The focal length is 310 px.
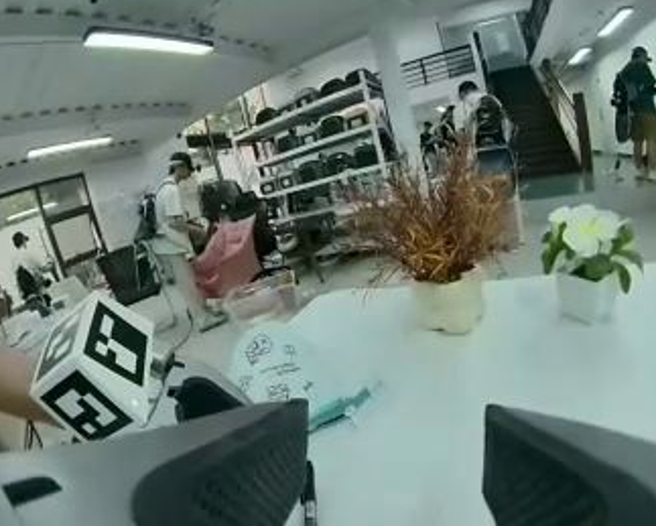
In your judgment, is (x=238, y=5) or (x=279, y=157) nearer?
(x=238, y=5)

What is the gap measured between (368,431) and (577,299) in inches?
11.77

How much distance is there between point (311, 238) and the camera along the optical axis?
3.745 m

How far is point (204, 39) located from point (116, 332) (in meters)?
3.197

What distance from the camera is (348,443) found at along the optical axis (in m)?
0.283

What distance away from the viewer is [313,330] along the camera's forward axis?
1.825ft

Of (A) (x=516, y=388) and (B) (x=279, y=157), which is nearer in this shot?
(A) (x=516, y=388)

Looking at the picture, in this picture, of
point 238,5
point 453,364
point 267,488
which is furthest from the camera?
point 238,5

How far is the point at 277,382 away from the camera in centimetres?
35.6

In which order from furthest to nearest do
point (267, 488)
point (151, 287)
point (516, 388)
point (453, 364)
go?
point (151, 287), point (453, 364), point (516, 388), point (267, 488)

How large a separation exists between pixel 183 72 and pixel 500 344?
4527mm

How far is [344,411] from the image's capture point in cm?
32.2

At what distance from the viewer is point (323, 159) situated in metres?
3.569

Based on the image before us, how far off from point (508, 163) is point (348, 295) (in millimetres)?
2020

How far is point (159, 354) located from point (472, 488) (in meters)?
0.272

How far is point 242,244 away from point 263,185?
134.8 centimetres

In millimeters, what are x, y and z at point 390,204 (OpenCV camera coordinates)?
(75, -72, 363)

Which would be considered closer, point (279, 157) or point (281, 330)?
point (281, 330)

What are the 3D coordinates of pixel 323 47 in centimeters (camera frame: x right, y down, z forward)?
(-13.1, -257.5, 329.3)

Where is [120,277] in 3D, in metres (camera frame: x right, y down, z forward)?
(-2.206, 0.149, 3.078)

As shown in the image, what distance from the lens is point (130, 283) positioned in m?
3.132

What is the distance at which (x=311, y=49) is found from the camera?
11.063 feet

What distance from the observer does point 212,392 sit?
290mm
